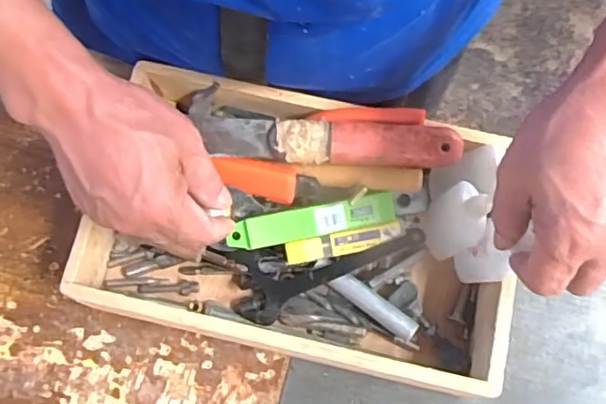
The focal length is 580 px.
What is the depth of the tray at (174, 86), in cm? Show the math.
Opposite edges: (80, 217), (510, 322)
Physical size ≈ 34.6 cm
Apparent size = √((510 - 80)² + (322 - 217)²) = 443 px
Distance = focal length × physical size / apparent size = 580 × 34.6 / 443 = 45.3 cm
